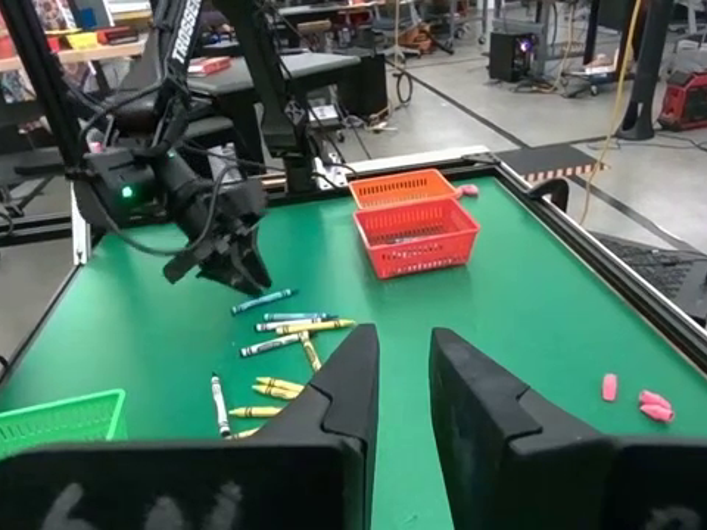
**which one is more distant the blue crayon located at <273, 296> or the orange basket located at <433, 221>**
The orange basket.

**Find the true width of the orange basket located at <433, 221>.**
17.0 centimetres.

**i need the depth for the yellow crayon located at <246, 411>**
45.9 centimetres.

